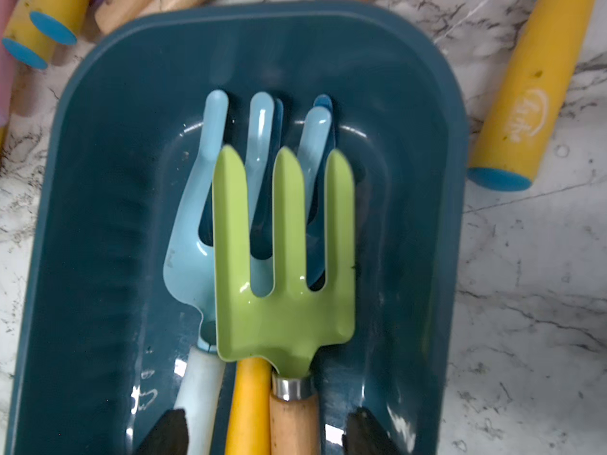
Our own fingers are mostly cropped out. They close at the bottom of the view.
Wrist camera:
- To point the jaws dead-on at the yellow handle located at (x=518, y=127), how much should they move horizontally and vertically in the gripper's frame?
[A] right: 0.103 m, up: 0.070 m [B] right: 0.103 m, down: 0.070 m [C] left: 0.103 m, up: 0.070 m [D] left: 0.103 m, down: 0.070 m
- A
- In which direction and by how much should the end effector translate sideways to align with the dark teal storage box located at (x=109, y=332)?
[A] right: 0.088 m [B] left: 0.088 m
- B
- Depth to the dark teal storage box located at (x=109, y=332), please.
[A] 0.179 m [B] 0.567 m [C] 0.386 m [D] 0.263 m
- A
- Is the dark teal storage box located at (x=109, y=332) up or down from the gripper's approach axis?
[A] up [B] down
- B
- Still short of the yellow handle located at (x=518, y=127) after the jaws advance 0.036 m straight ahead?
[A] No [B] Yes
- B
